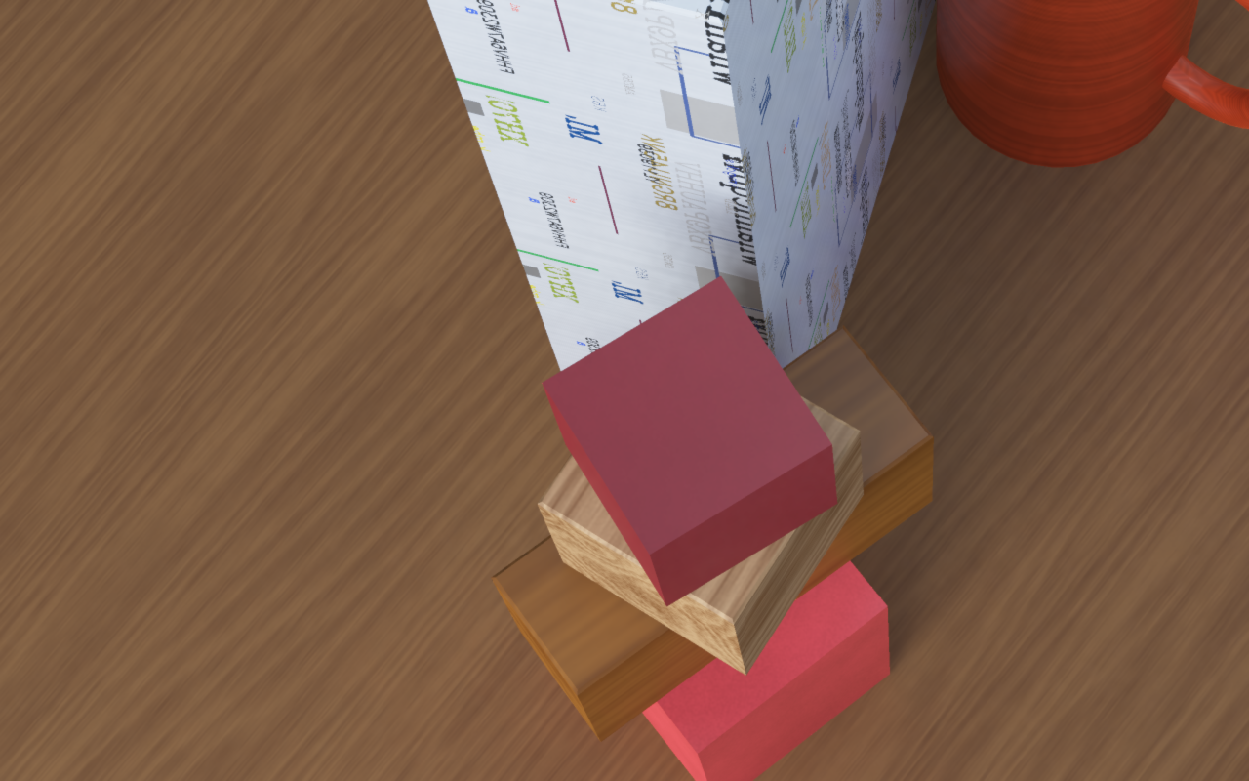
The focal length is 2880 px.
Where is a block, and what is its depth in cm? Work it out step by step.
Position in the image: (694, 440)
Edges: (599, 498), (790, 382)
Apparent span = √((790 - 599)² + (498 - 382)²) = 223 px
Real span ≈ 4.4 cm
Distance = focal length · real span / apparent span = 2880 · 4.4 / 223 = 56.8 cm
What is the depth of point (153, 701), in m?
0.742
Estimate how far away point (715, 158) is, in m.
0.541
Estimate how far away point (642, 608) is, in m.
0.609
